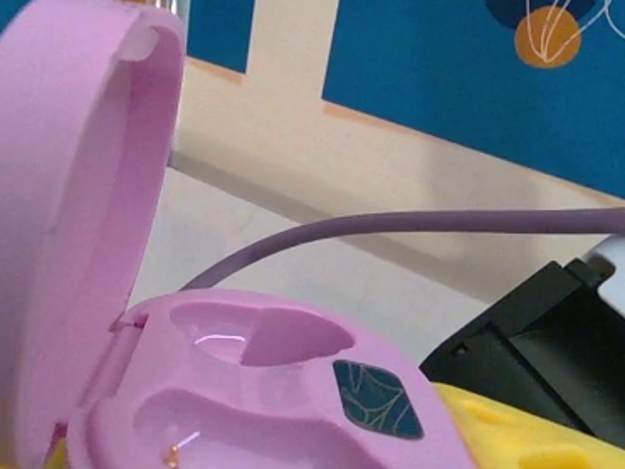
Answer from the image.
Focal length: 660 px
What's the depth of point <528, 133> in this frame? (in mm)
692 mm

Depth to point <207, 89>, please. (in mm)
868 mm

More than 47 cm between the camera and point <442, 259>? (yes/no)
yes

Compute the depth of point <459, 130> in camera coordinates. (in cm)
72.5 cm

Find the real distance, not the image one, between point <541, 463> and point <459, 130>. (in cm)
67.8 cm

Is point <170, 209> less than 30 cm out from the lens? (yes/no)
no

